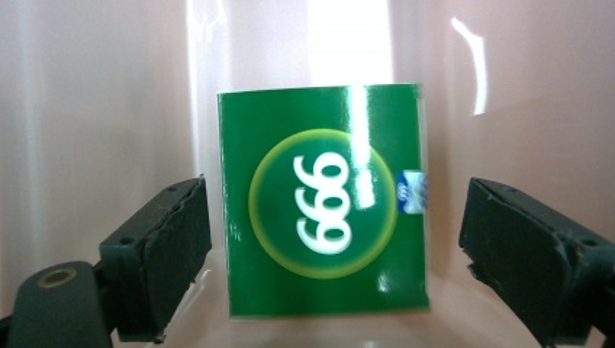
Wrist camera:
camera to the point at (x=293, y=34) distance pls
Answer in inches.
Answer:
The point at (x=293, y=34) sits about 8 inches away.
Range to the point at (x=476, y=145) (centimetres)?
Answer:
Maybe 21 centimetres.
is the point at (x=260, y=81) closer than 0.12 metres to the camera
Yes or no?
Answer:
No
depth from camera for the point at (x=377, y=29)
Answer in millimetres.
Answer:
It's roughly 204 millimetres from the lens.
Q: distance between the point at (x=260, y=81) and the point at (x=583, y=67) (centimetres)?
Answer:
It comes to 22 centimetres.
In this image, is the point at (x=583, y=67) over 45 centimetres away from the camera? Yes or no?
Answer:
No
